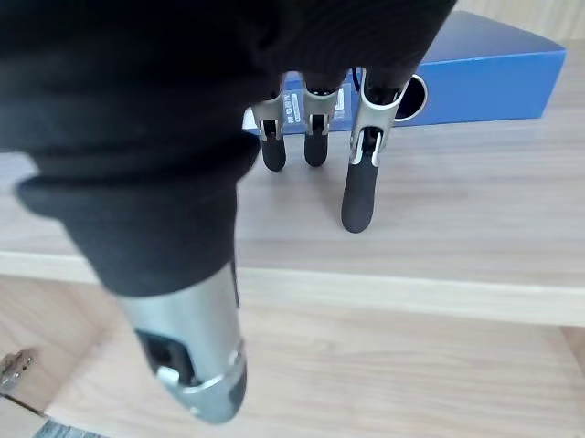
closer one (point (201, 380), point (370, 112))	point (201, 380)
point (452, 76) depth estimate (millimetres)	178
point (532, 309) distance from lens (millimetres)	108
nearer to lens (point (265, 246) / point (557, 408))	point (265, 246)
